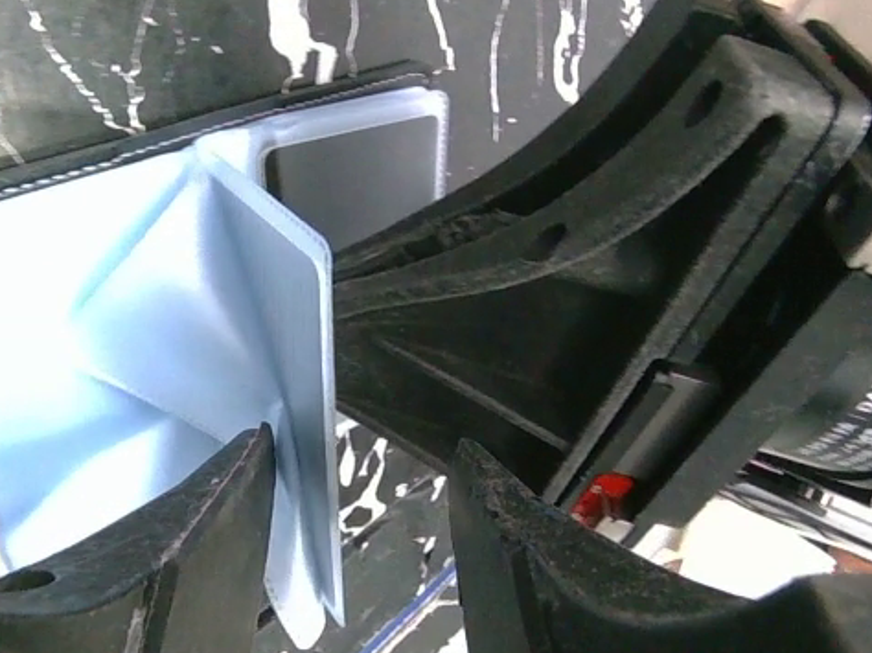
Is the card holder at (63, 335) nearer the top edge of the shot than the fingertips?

yes

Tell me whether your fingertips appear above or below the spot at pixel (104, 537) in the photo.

above

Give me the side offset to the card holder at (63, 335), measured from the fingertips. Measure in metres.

left: 0.057 metres

